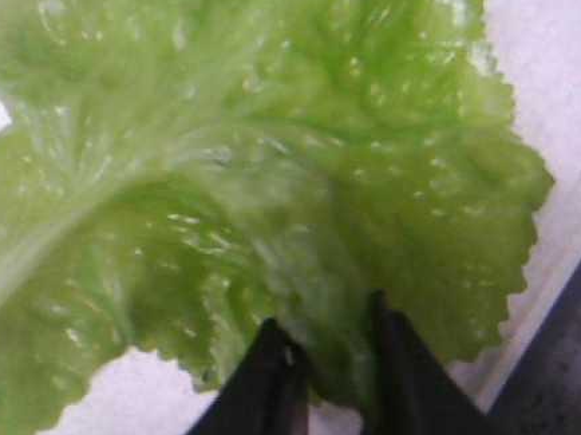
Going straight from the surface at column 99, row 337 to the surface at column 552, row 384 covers 0.10 metres.
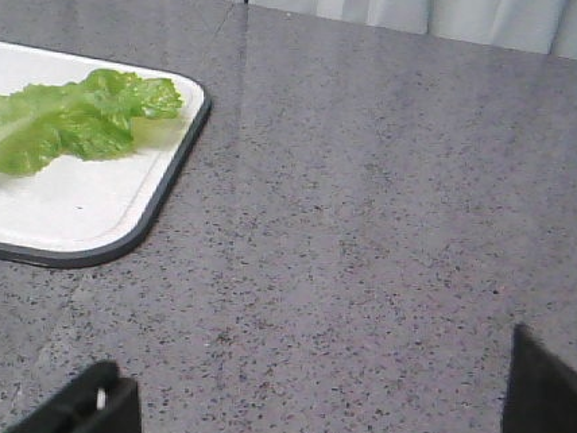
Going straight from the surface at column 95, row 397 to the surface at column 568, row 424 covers 0.07 metres.
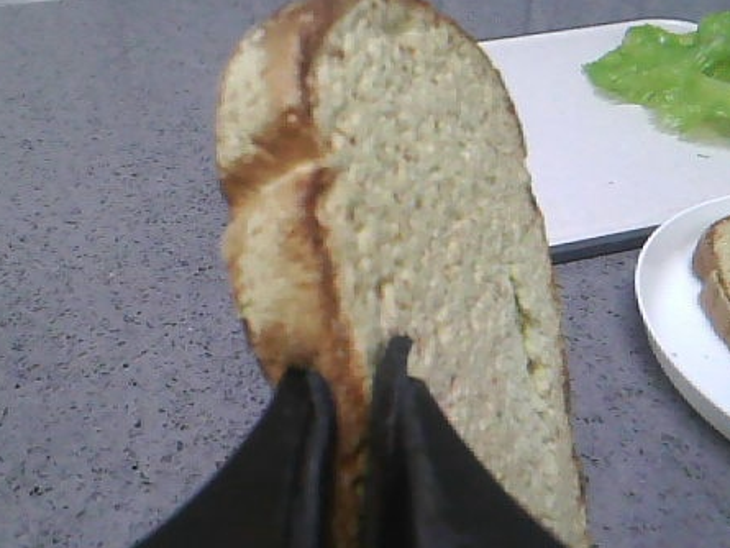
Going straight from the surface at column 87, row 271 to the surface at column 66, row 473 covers 0.12 metres.
